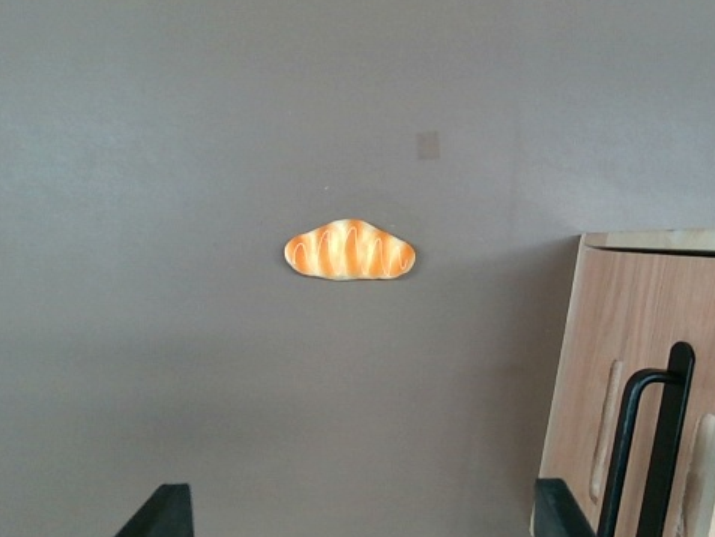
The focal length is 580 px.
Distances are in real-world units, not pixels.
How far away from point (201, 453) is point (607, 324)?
0.453 m

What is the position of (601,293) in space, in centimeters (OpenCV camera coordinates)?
(23.1, 2.3, 53.2)

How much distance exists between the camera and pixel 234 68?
0.637 metres

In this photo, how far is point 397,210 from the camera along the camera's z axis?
2.070 feet

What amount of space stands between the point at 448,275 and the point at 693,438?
326 millimetres

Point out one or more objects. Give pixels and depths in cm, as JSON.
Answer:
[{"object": "top drawer", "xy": [624, 359], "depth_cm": 45.6}]

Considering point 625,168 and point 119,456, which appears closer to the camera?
point 625,168

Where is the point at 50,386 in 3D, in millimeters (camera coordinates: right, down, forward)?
(-338, 130, 667)

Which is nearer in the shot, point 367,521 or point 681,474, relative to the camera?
point 681,474

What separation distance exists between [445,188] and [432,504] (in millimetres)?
351

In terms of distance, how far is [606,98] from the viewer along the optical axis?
0.610 metres

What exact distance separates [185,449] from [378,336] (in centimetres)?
24.9

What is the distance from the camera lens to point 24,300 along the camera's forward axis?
66.4 cm

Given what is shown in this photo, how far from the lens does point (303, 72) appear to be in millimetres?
632

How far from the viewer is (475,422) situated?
24.91 inches

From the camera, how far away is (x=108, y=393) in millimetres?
662

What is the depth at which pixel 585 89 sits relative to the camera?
0.611m
